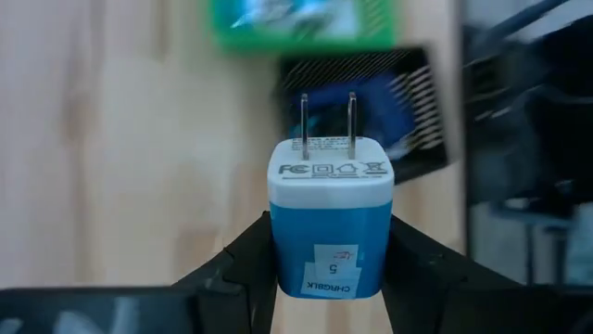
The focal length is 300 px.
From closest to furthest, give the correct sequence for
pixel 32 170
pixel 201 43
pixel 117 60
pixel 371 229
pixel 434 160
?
pixel 371 229 < pixel 32 170 < pixel 117 60 < pixel 201 43 < pixel 434 160

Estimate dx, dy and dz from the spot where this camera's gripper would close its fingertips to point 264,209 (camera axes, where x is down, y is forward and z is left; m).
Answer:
(0.014, 0.143, 0.039)

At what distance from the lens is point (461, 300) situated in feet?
0.179

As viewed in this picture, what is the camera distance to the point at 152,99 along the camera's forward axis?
219 millimetres

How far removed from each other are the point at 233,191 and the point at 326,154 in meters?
0.171

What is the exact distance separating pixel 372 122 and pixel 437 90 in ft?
0.214

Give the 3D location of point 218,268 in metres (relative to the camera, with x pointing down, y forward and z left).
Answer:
(0.021, 0.064, 0.017)

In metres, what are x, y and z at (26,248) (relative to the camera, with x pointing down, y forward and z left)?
(0.049, 0.187, 0.172)

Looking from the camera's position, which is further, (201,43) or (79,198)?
(201,43)

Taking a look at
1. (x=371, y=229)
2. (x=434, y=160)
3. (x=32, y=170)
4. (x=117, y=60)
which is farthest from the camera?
(x=434, y=160)

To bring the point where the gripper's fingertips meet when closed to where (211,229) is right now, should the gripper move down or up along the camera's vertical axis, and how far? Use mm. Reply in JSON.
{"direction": "down", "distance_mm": 27}

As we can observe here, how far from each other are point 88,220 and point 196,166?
7.9cm

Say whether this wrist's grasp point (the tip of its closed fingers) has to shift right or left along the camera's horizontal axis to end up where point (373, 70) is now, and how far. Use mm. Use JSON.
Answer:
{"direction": "right", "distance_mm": 56}

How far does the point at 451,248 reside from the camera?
0.346 metres

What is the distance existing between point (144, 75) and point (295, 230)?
199 millimetres

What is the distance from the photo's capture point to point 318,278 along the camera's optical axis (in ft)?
0.263

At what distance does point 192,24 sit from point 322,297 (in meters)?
0.228

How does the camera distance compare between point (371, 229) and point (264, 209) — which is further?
point (264, 209)

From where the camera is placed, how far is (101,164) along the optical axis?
0.671 ft

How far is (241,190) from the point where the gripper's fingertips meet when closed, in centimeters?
14.7

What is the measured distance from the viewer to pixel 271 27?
21.4cm

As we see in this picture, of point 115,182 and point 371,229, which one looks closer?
point 371,229

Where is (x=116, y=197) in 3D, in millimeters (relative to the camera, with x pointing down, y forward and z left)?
(19, 208, 128)

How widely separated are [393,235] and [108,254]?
0.667 feet

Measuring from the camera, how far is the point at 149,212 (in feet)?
0.710

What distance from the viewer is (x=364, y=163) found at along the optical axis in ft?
0.254

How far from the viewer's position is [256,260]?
0.226ft
